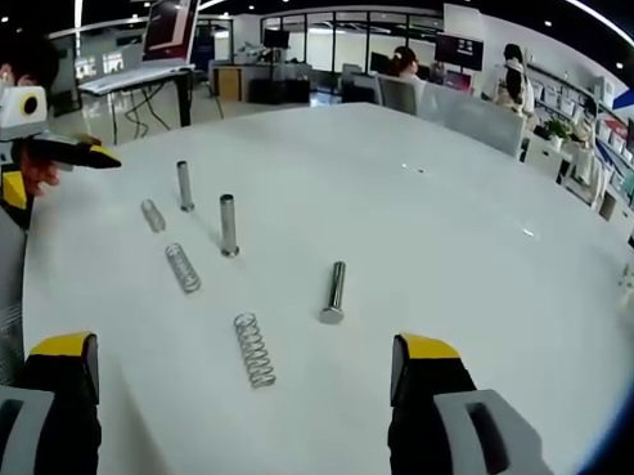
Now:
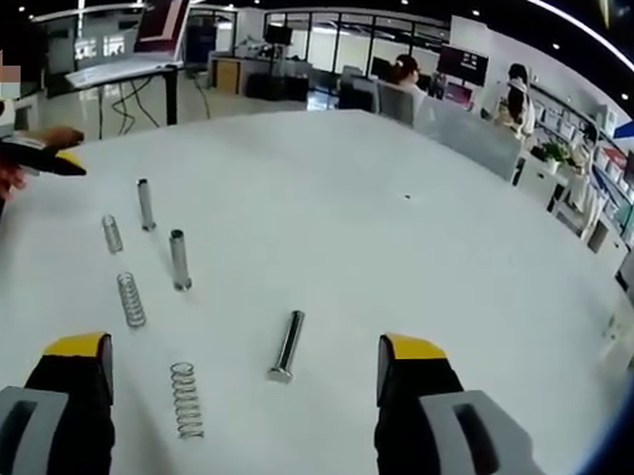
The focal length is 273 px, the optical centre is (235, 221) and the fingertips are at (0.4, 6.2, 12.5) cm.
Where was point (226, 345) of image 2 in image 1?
[280, 296]
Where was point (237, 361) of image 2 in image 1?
[292, 308]
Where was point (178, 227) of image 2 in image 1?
[227, 192]
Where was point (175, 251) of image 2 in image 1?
[225, 215]
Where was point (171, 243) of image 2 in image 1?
[221, 206]
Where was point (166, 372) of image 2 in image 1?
[229, 326]
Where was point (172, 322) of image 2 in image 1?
[225, 283]
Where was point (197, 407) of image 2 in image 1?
[265, 355]
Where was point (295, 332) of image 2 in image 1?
[339, 279]
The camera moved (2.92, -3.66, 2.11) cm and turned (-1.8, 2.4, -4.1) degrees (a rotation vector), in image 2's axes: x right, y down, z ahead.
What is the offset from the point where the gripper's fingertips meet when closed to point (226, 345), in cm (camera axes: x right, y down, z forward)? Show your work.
In image 1: (280, 296)
Lens distortion: too large to triangulate
Depth by eye ≈ 18.8 cm
Right of the camera ≈ -0.6 cm
Down from the camera ≈ 9.2 cm
From the fingertips = (right, down, depth) - fingertips = (-0.6, 9.2, 18.8) - (0.4, 6.2, 12.5) = (-1.0, 3.0, 6.3) cm
Would closing now pinch that exact spot? no
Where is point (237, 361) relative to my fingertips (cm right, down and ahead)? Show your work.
In image 1: (292, 308)
Lens distortion: too large to triangulate
Depth by eye ≈ 17.7 cm
Right of the camera ≈ 0.2 cm
Down from the camera ≈ 10.0 cm
From the fingertips = (right, down, depth) - fingertips = (0.2, 10.0, 17.7) - (0.4, 6.2, 12.5) = (-0.2, 3.8, 5.2) cm
Would closing now pinch that exact spot? no
